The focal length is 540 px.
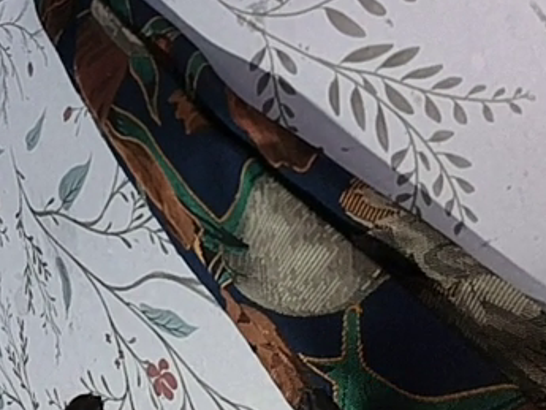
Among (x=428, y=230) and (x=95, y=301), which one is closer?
(x=428, y=230)

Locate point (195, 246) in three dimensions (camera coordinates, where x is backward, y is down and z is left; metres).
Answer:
(-0.148, 0.011, 0.021)

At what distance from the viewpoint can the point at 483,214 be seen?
0.342ft

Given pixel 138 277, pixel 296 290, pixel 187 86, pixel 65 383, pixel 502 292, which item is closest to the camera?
pixel 502 292

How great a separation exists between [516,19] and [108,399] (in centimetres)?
19.1

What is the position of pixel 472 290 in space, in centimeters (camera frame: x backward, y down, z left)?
(-10.3, 1.8, -4.0)

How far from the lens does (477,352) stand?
0.100m

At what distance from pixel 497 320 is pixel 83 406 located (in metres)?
0.079

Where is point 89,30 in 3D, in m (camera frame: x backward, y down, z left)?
(-0.182, -0.063, 0.067)

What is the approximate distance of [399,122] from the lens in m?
0.116

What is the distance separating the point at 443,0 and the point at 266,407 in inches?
4.43

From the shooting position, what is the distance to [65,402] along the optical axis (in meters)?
0.225

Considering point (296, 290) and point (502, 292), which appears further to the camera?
point (296, 290)

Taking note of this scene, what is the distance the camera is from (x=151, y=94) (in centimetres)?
16.0

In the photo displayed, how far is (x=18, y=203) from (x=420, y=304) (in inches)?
8.38

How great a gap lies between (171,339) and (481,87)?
121 millimetres

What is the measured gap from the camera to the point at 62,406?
228 mm

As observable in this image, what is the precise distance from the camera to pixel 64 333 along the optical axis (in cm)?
22.1

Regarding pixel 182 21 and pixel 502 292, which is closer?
pixel 502 292

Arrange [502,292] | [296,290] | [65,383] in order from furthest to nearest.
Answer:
[65,383], [296,290], [502,292]

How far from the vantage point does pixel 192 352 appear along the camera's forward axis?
0.541 feet

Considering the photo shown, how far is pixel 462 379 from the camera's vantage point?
0.100 meters

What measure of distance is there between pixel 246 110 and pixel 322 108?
2.1 centimetres
